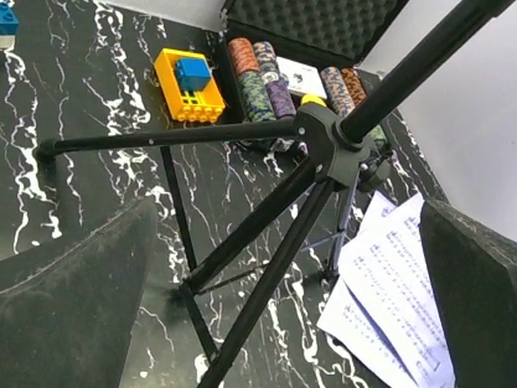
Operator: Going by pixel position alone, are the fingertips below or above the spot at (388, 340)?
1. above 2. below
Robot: 1
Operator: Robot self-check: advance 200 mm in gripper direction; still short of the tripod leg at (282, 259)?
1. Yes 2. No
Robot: 2
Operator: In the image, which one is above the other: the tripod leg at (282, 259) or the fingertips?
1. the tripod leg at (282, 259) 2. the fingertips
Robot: 2
